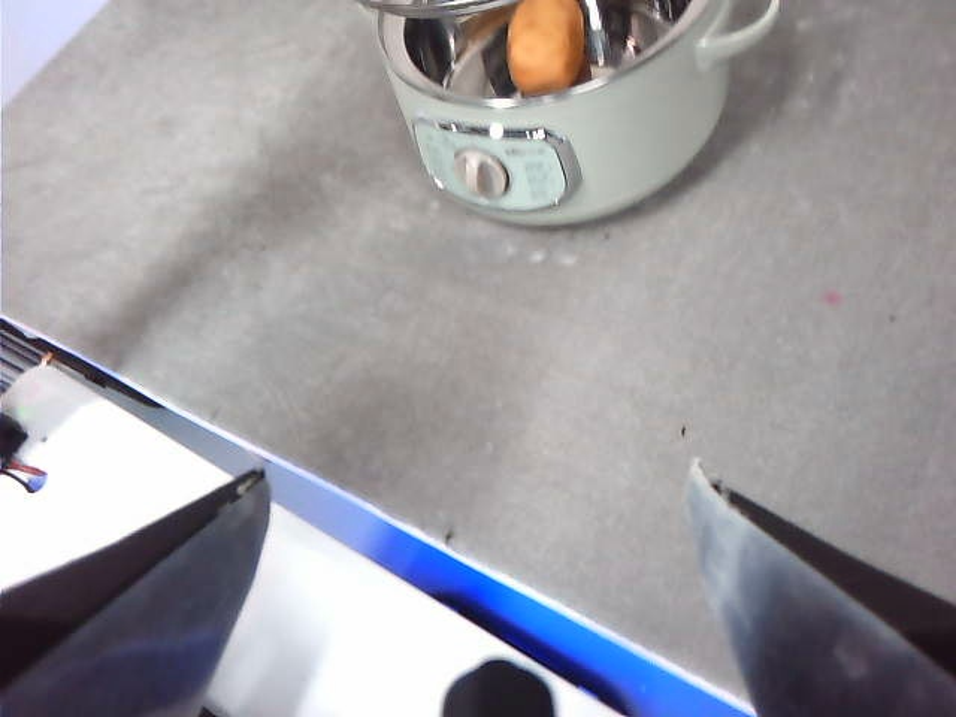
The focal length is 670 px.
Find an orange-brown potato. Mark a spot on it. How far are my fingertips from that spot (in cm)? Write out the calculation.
Where the fingertips would meet: pixel (489, 486), depth ≈ 13.4 cm
Orange-brown potato: pixel (545, 30), depth ≈ 48.2 cm
Forward = object depth − fingertip depth = 48.2 − 13.4 = 34.8 cm
Right of the fingertips ≈ 4.0 cm
Down from the fingertips ≈ -25.8 cm
Distance = √(forward² + right² + down²) = √(34.8² + 4.0² + (-25.8)²) = 43.5 cm
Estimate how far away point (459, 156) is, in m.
0.444
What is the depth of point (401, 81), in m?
0.445
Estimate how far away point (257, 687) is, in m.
0.411
